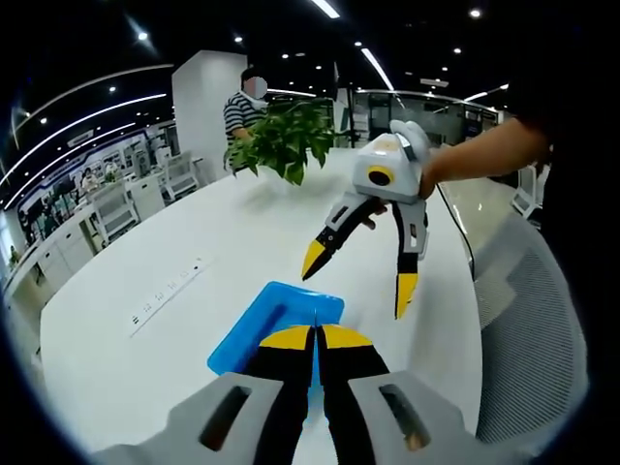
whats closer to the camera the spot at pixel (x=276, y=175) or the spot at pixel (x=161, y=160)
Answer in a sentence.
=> The spot at pixel (x=276, y=175) is the nearer one.
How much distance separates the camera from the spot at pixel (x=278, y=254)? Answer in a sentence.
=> The depth is 0.458m.
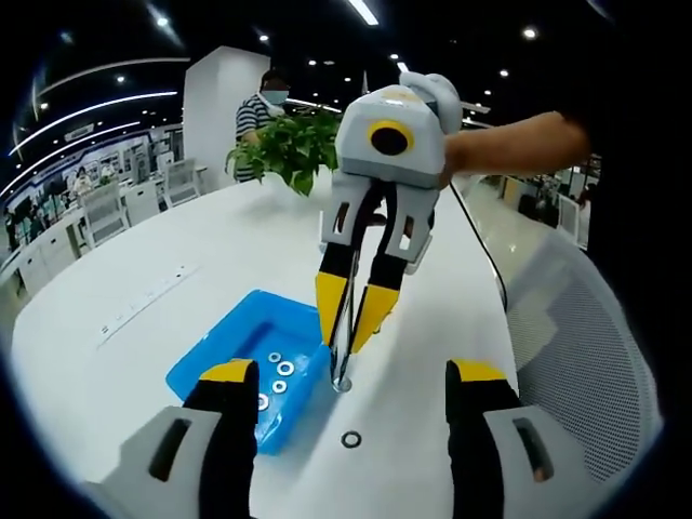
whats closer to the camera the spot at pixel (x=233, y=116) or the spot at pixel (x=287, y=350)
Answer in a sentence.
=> The spot at pixel (x=287, y=350) is the nearer one.
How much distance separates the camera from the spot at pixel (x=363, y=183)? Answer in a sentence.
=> The depth is 0.169m.
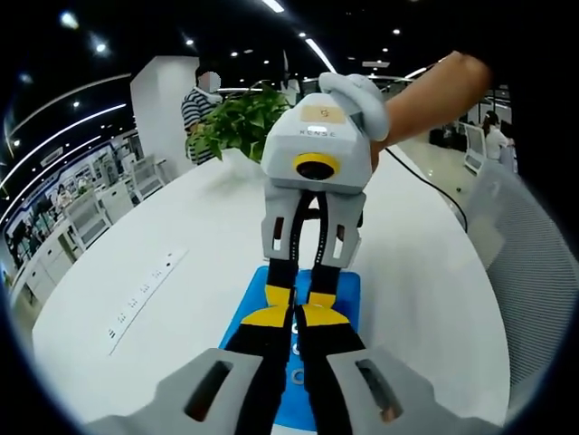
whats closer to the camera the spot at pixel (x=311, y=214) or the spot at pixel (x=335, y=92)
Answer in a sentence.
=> The spot at pixel (x=335, y=92) is the nearer one.
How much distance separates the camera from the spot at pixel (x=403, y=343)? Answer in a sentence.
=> The depth is 0.155m.
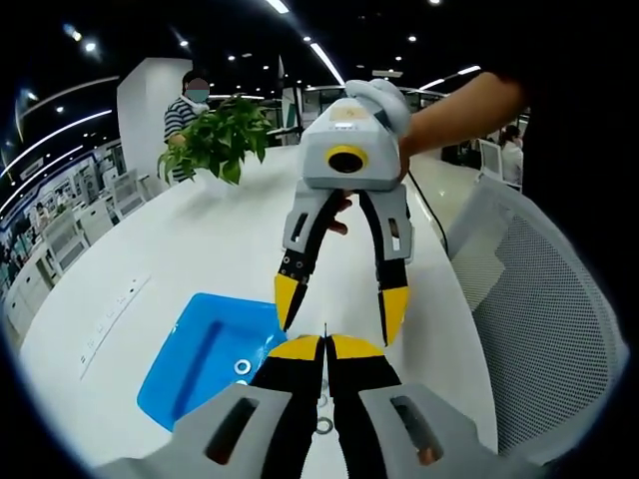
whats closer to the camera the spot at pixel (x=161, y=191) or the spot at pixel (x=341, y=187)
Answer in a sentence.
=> The spot at pixel (x=341, y=187) is the nearer one.
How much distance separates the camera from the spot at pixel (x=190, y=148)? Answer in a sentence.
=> The depth is 0.507m.
